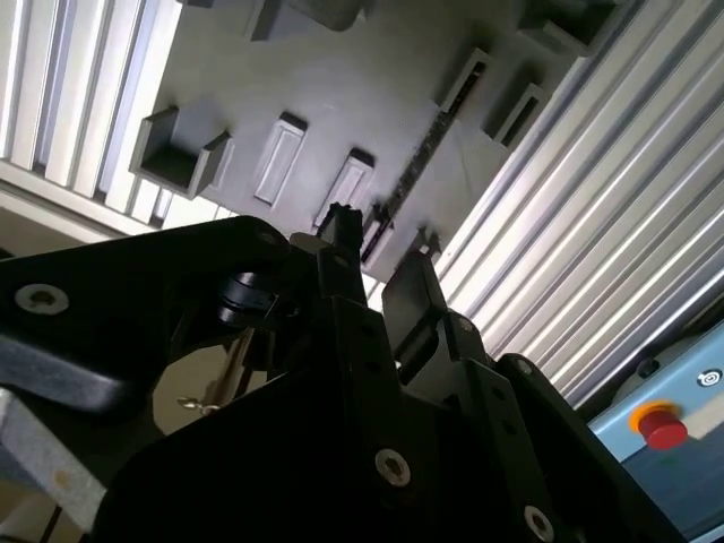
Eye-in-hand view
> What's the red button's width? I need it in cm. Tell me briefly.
Approximately 2.7 cm.
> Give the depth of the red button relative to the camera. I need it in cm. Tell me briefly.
The camera is 32.1 cm from the red button.
